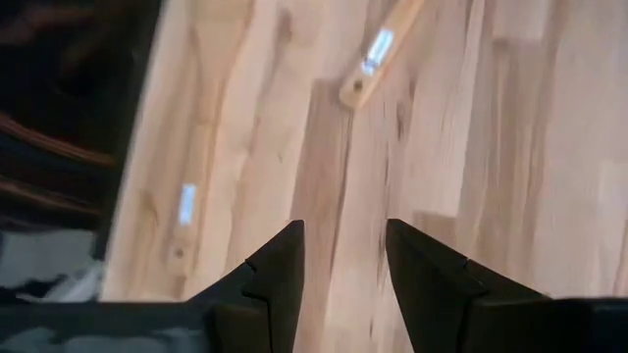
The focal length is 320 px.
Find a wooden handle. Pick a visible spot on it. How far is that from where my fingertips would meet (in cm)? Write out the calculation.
Where the fingertips would meet: at (351, 229), depth ≈ 10.9 cm
Wooden handle: at (360, 82), depth ≈ 26.5 cm
Ahead = object depth - fingertip depth = 26.5 - 10.9 = 15.6 cm
Right of the fingertips ≈ 2.3 cm
Down from the fingertips ≈ -9.6 cm
Straight-line distance = √(ahead² + right² + down²) = √(15.6² + 2.3² + (-9.6)²) = 18.5 cm
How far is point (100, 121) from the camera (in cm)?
34.3
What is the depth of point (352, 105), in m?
0.26
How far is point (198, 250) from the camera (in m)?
0.29
